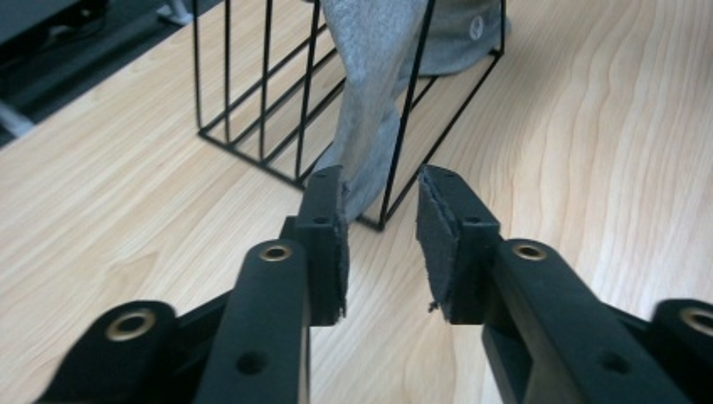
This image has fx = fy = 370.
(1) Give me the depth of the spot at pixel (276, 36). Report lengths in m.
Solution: 0.340 m or so.
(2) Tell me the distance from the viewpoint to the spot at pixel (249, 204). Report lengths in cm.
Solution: Somewhere near 23.7 cm.
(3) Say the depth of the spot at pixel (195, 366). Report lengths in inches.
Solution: Somewhere near 2.5 in.
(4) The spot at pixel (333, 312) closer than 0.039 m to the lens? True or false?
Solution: False
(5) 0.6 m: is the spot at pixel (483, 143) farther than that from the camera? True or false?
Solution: False
